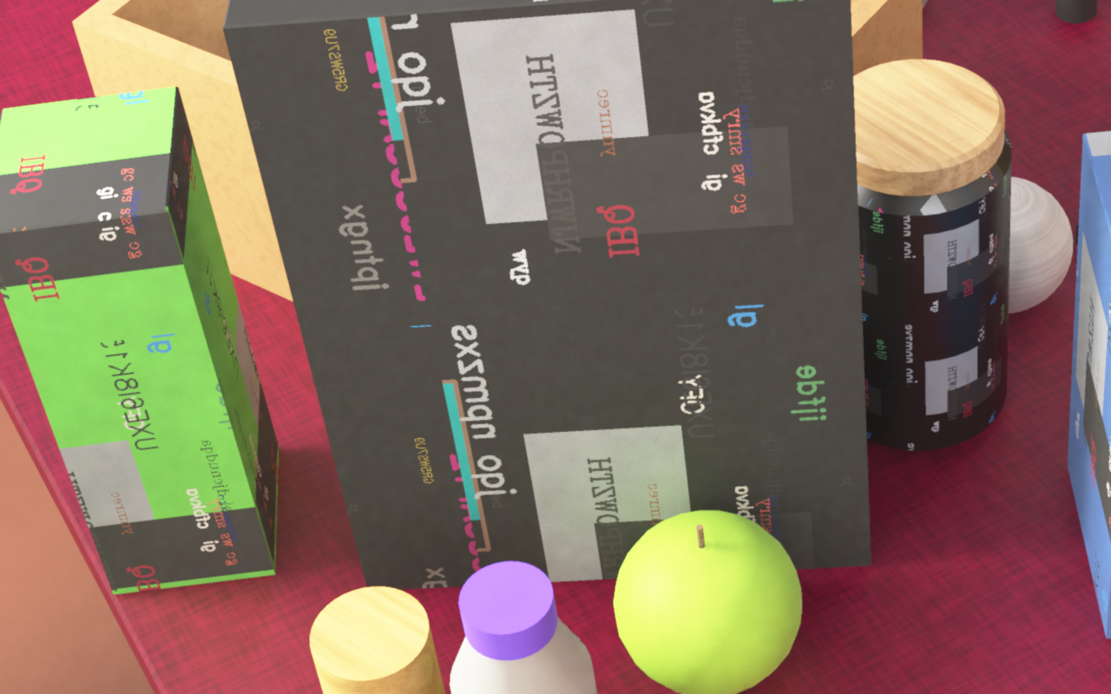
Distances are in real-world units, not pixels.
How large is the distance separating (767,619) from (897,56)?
0.28 m

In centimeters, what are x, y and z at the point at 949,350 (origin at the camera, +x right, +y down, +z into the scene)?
(15.0, 0.1, 91.7)

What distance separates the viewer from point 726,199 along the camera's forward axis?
79.7 cm

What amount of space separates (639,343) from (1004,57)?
0.37 meters

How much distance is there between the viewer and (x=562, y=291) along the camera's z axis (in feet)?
2.71

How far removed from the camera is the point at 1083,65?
1126mm

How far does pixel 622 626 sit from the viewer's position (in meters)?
0.87

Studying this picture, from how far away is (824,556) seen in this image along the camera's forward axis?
0.92 meters

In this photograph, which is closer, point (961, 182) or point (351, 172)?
point (351, 172)

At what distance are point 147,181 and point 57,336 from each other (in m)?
0.07

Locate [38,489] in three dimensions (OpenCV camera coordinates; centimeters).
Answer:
(-39.7, 11.0, 185.7)

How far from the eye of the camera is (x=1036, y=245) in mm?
974

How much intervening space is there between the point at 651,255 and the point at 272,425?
0.24 meters

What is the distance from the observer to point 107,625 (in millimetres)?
1748

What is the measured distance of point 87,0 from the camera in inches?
49.55

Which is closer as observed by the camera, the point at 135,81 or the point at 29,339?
the point at 29,339

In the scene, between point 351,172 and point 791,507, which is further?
point 791,507
